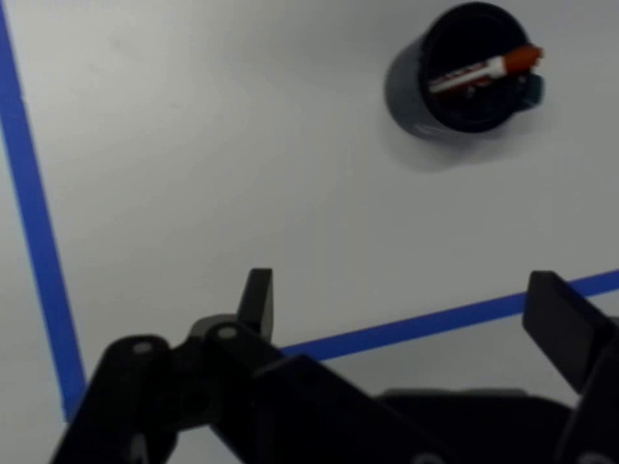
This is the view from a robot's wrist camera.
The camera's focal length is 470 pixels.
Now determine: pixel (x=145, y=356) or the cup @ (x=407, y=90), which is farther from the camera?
The cup @ (x=407, y=90), by depth.

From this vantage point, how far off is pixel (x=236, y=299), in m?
The depth is 0.456m.

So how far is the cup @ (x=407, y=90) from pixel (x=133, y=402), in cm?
I'd say 36.6cm.

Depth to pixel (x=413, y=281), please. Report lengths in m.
Somewhere near 0.488m.

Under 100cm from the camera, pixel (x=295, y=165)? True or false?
True

